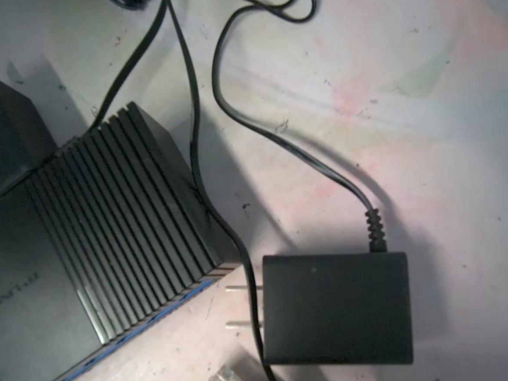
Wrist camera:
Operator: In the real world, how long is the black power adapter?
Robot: 1.9 in.
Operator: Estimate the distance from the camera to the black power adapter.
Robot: 3.8 in.
